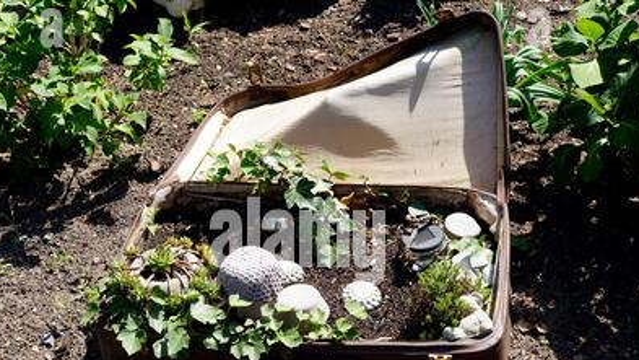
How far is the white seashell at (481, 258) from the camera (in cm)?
405.1
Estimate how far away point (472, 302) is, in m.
3.834
